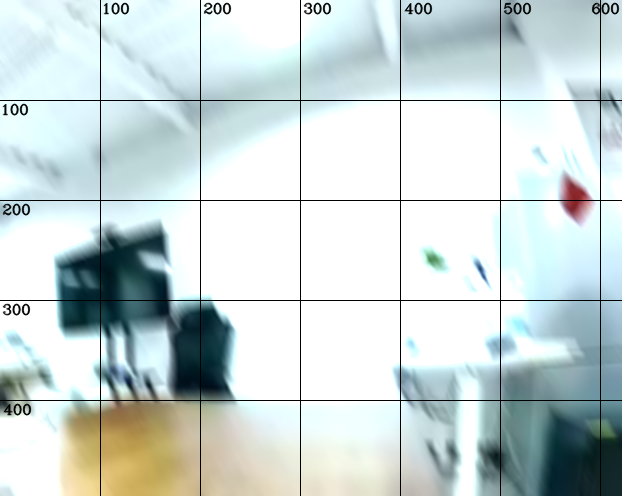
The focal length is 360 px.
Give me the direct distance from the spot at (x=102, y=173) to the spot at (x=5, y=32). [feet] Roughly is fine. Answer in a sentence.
I'd say 6 feet.

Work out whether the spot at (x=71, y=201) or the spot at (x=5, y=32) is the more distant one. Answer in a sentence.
The spot at (x=71, y=201) is deeper.

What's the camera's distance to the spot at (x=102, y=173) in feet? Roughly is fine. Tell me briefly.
Close to 11 feet.

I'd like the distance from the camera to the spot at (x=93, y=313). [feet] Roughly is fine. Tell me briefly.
Estimated at 8 feet.

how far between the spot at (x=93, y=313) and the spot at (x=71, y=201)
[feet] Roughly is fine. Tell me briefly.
Around 5 feet.

